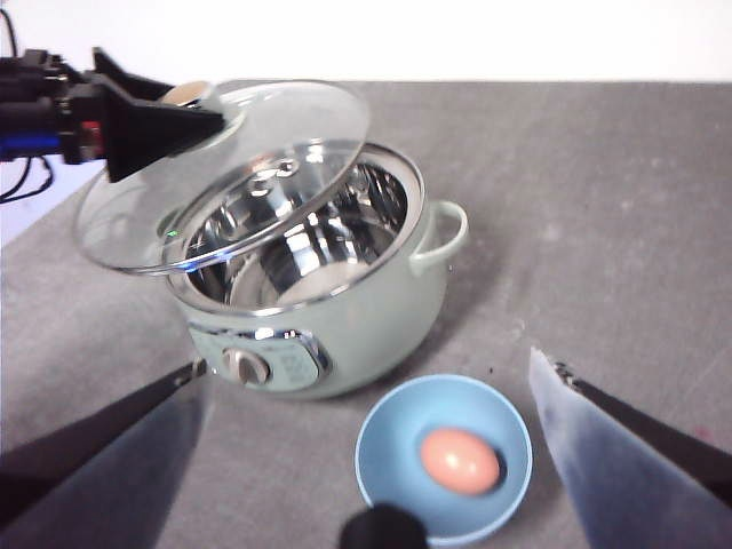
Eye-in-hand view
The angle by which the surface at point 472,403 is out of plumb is 23 degrees.
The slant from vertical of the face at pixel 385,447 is 27 degrees.
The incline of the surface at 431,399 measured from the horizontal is 67 degrees.
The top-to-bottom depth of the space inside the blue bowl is 4.6 cm.
